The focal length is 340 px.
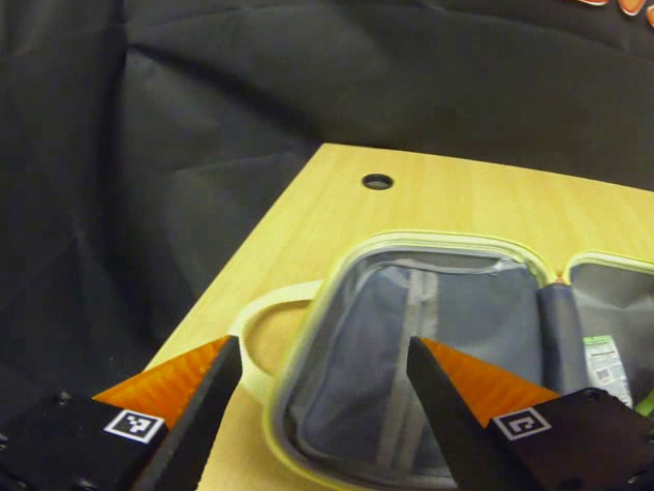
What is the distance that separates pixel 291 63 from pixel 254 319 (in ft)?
1.684

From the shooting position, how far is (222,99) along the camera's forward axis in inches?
24.69

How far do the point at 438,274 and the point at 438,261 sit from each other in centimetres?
1.8

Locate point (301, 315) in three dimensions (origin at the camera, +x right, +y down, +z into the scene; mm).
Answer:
(-27, 85, 344)

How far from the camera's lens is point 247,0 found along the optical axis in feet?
1.439

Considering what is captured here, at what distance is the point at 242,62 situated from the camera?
54.7 cm

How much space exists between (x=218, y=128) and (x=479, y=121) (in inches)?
21.76

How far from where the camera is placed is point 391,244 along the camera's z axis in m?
0.369

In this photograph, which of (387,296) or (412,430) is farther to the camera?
(387,296)

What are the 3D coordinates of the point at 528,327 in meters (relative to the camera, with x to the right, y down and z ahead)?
(0.193, 0.097, 0.270)

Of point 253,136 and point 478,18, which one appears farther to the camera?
point 253,136

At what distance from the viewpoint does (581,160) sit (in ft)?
1.590

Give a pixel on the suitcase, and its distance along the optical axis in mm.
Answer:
(399,387), 253 mm

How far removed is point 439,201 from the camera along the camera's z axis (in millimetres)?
513

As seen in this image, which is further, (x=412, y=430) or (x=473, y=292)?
(x=473, y=292)

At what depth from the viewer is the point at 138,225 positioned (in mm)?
770

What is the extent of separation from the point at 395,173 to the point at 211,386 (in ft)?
1.829

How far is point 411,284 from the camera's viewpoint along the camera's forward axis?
353 millimetres
